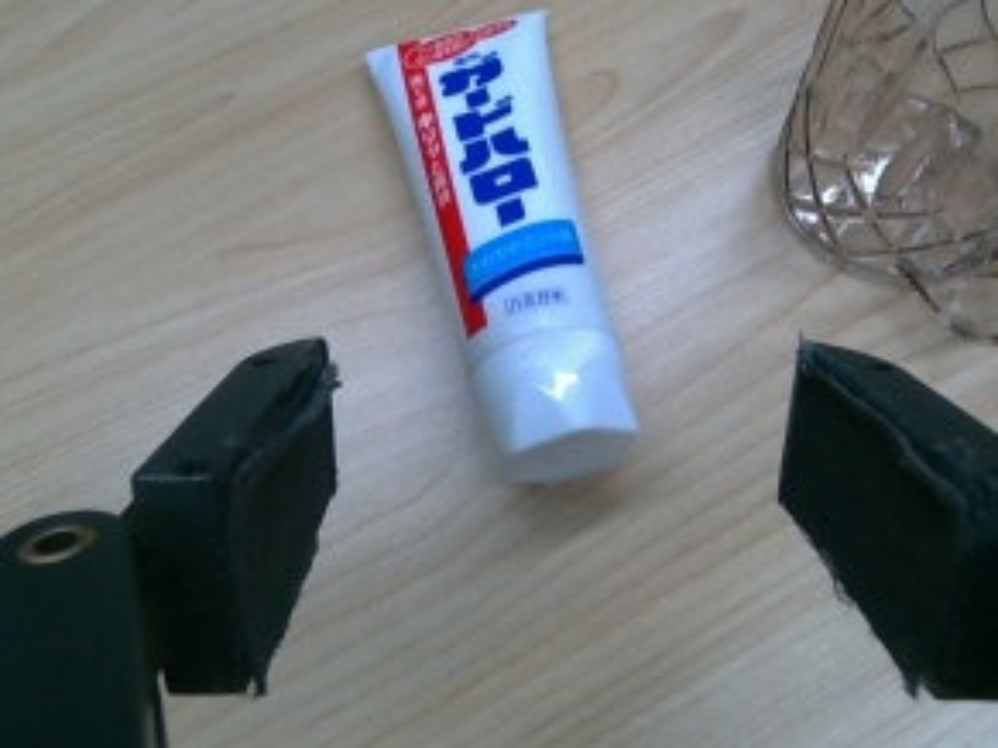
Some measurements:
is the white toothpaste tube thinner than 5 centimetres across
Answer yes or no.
Yes
